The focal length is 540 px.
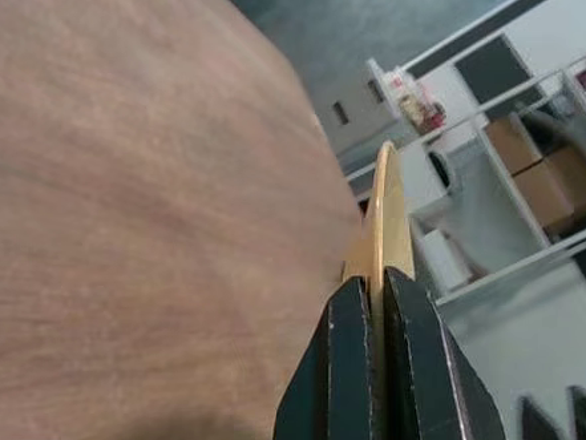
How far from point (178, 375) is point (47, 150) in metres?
0.115

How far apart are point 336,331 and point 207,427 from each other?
182 mm

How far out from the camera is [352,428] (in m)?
0.068

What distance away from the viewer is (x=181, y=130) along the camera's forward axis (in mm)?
381

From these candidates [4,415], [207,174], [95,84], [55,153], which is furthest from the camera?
[207,174]

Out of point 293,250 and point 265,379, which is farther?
point 293,250

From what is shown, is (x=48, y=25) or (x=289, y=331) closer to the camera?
(x=48, y=25)

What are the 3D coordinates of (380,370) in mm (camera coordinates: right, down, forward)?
(14, 24, 86)

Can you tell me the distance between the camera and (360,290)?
0.092 metres

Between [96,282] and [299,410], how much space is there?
17.4cm

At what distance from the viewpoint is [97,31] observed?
0.344 metres

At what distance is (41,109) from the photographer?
253mm

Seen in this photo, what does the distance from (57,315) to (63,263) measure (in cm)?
2.4

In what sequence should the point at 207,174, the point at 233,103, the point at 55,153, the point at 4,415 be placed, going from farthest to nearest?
1. the point at 233,103
2. the point at 207,174
3. the point at 55,153
4. the point at 4,415

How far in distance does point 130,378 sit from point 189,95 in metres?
0.267

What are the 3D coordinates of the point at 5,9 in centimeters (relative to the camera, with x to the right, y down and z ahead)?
(-13.9, -10.2, 26.7)

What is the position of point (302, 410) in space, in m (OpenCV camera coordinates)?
(0.001, 0.026, 0.073)

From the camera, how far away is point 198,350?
26.5cm

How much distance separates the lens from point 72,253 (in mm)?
223

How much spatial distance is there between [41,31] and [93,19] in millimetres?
67

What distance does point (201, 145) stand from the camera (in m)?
0.398

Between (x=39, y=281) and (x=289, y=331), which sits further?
(x=289, y=331)

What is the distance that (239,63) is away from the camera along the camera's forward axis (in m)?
0.605
